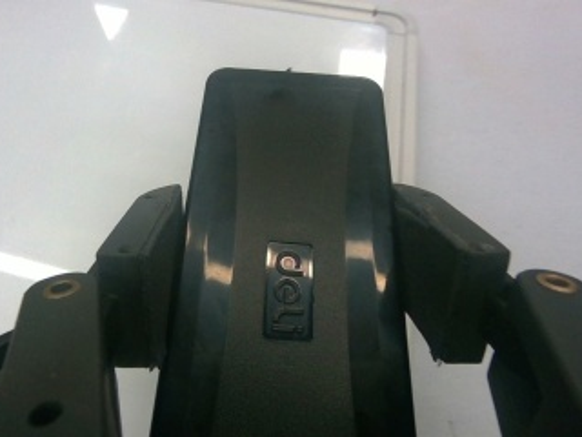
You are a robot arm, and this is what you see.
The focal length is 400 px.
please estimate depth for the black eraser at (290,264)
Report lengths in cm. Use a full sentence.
The picture puts the black eraser at (290,264) at a depth of 8.2 cm.

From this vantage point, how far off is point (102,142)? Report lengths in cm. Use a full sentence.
The estimated depth of point (102,142) from the camera is 18.6 cm.

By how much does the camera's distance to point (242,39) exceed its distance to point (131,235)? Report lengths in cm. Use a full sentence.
The depth of point (242,39) exceeds that of point (131,235) by 15.9 cm.

